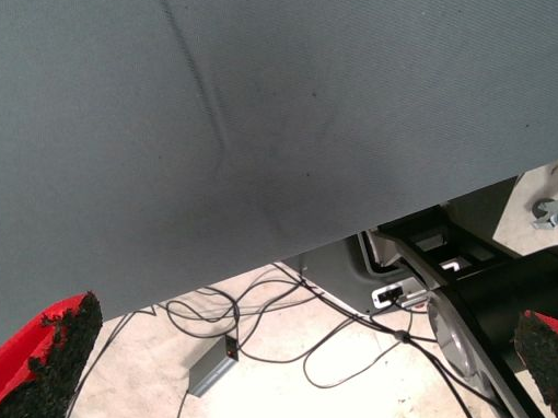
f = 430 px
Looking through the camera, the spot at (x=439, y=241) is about 786 mm away.
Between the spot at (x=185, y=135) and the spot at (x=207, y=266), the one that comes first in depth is the spot at (x=185, y=135).
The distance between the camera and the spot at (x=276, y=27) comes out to 171 mm.
